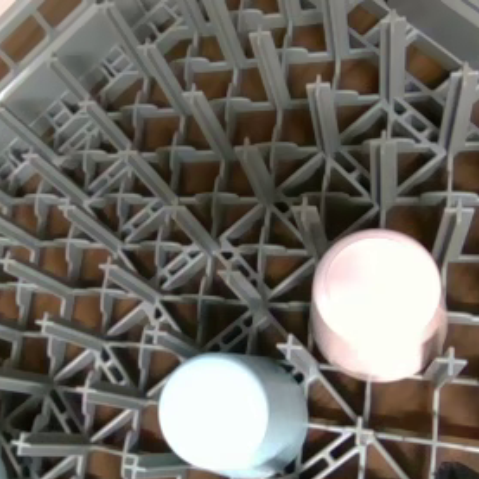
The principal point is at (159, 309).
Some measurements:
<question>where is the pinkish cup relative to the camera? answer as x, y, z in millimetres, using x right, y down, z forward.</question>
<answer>(102, -3, 261)</answer>
